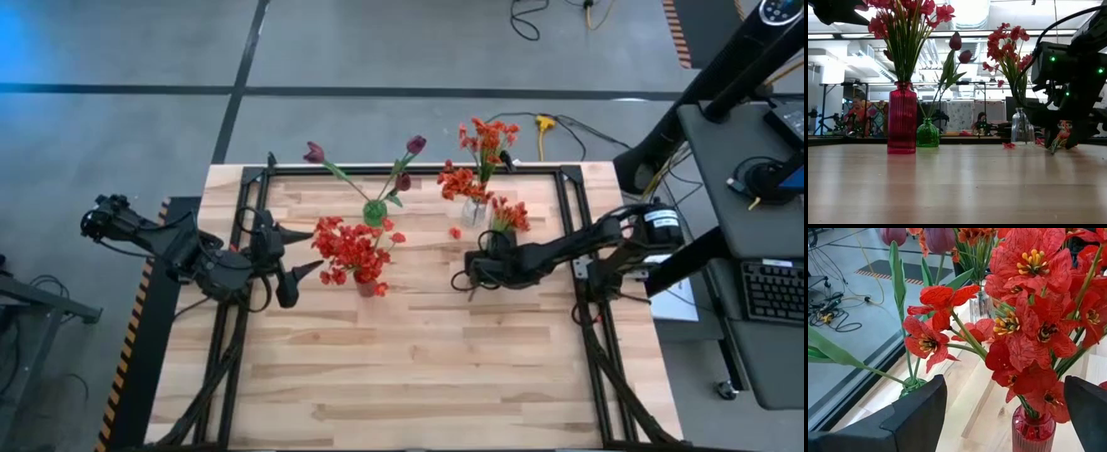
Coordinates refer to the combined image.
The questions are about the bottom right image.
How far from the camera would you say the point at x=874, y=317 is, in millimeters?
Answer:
2426 millimeters
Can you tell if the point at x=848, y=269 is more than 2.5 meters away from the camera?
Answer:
yes
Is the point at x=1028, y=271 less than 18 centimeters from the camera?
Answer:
yes
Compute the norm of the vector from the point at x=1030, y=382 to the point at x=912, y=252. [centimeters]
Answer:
387.0 centimeters
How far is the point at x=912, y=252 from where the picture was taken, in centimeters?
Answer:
366.1 centimeters
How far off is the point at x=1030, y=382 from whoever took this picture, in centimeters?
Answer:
12.5 centimeters
